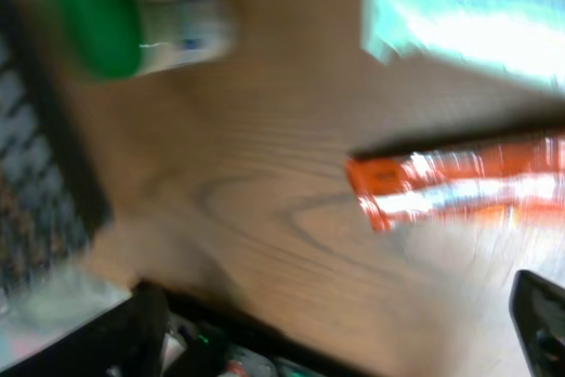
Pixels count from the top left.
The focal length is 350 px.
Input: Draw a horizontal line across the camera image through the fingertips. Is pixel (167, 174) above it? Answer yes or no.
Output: Yes.
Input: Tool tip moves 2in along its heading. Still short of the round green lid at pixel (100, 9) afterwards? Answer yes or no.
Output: Yes.
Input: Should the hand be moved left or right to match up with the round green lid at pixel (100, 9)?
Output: Left, no doubt.
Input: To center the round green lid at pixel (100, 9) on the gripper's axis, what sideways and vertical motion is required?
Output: It's 4.4in to the left and 3.0in up in the gripper's frame.
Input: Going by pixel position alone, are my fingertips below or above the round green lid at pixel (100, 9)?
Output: The fingertips appear below the round green lid at pixel (100, 9) in the picture.
